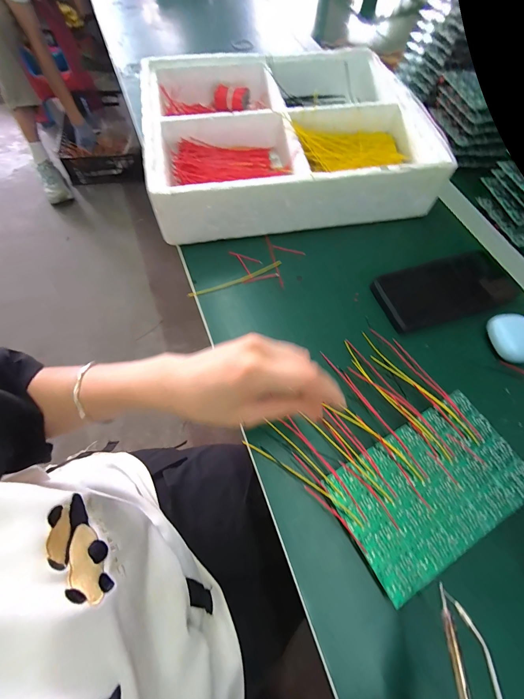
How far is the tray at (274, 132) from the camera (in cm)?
45.9
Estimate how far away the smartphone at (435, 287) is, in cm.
37.6
